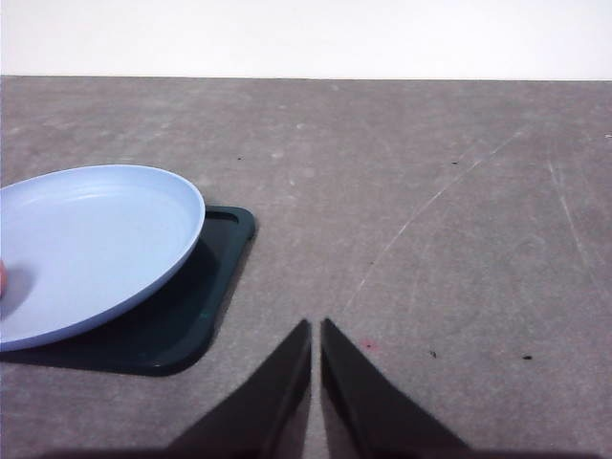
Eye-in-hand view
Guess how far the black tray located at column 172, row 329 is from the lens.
26.3 cm
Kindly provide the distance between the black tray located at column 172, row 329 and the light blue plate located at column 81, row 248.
11.6 cm
